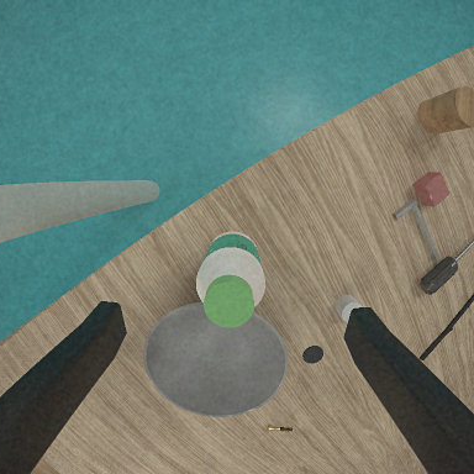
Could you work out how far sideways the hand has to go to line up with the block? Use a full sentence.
Taken left-right from the claw, the block is located 19.2 cm right.
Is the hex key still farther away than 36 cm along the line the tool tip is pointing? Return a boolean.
False
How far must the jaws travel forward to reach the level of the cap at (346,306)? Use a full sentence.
The gripper's remaining advance to be level with the cap at (346,306) is 13.6 cm.
